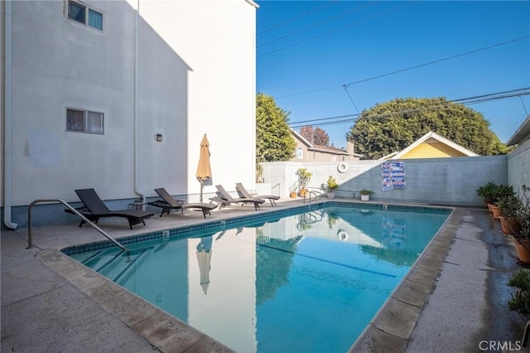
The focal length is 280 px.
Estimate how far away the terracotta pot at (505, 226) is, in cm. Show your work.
Endpoints: (502, 216), (507, 234)
Physical size ≈ 37.9 cm
Size in the image = √((507 − 502)² + (234 − 216)²) = 19 px
Distance from the camera = focal length × physical size ÷ size in the image = 280 × 37.9 ÷ 19 = 558.5 cm
